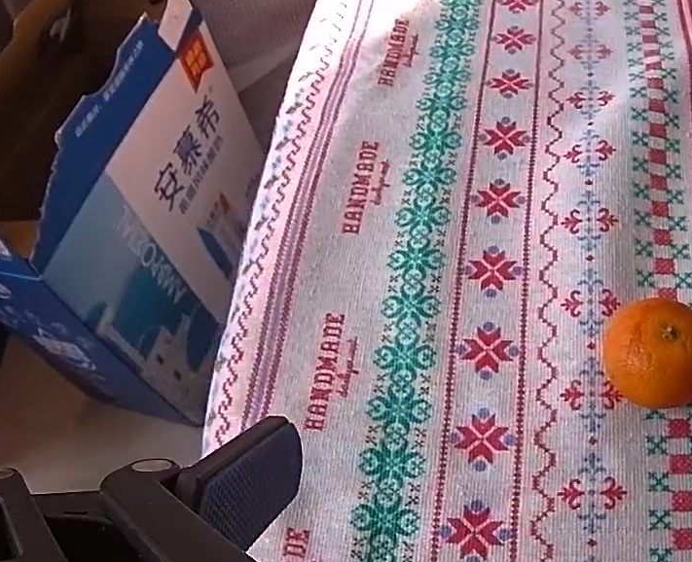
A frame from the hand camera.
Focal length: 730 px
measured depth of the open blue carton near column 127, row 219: 0.477 metres
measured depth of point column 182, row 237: 0.542 metres
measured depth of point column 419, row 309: 0.228 metres
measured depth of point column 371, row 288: 0.238 metres
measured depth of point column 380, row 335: 0.228 metres
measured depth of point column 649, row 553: 0.171 metres
